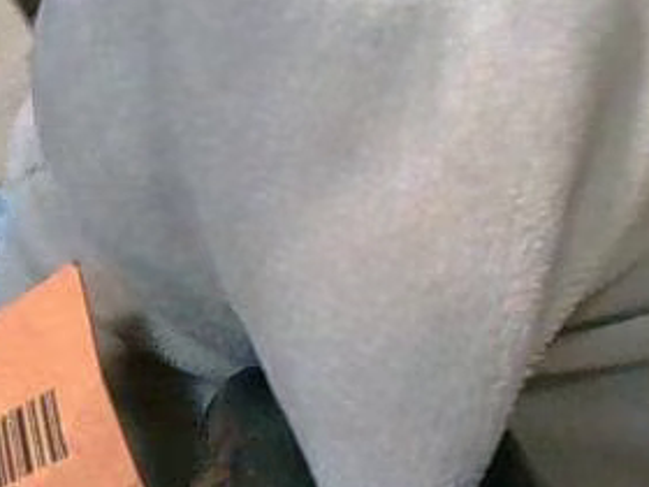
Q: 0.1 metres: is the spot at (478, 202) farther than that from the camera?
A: No
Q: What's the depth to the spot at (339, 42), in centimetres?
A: 7.8 centimetres
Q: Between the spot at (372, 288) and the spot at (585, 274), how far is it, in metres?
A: 0.020 metres
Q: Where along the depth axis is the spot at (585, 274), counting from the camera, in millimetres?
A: 79 millimetres
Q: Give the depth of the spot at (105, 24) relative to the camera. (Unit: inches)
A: 3.7 inches
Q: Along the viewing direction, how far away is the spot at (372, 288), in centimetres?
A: 6.9 centimetres
